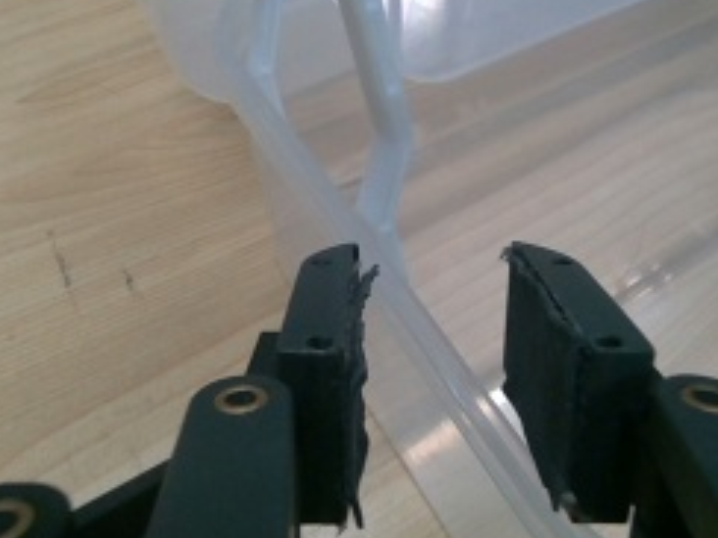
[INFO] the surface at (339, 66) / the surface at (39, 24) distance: 15.6 centimetres
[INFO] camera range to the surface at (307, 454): 8.0 centimetres
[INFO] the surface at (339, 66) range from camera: 31.0 centimetres
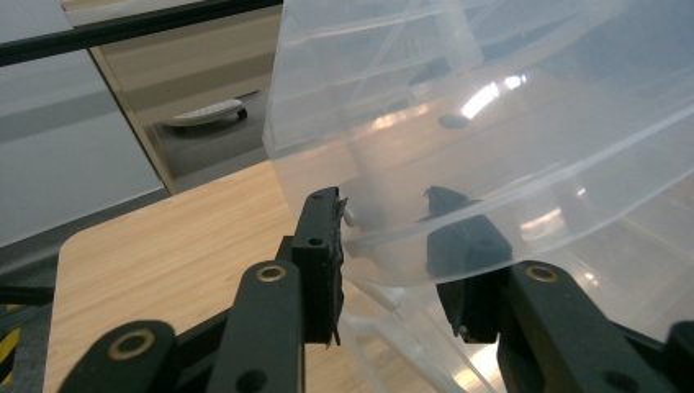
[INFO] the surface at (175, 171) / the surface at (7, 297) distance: 74.6 centimetres
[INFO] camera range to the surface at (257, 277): 7.1 centimetres
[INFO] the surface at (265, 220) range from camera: 42.1 centimetres
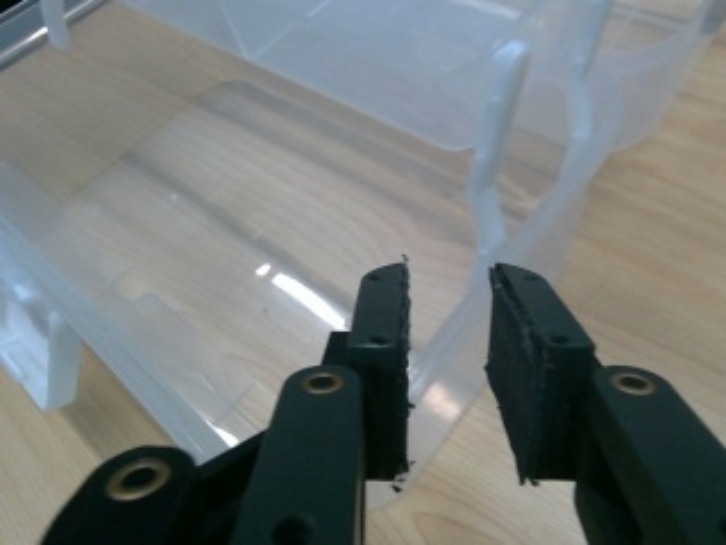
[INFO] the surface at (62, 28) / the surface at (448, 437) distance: 51.1 centimetres
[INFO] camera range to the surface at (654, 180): 26.2 centimetres
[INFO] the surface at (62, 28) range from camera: 48.3 centimetres
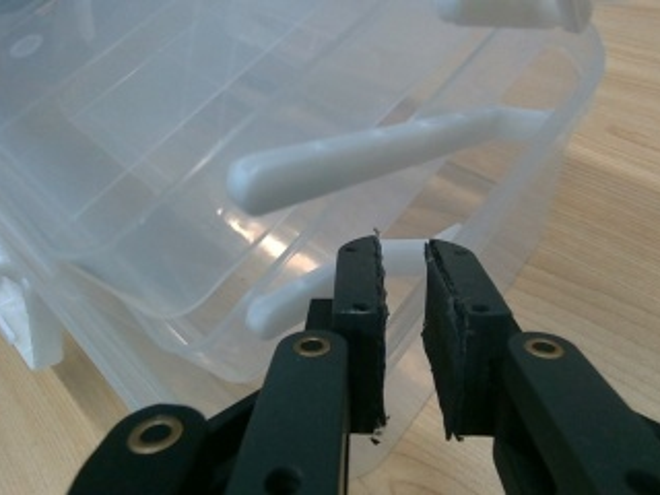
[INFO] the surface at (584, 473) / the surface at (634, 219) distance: 21.3 centimetres
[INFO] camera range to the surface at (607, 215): 21.7 centimetres
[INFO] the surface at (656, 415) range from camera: 16.6 centimetres
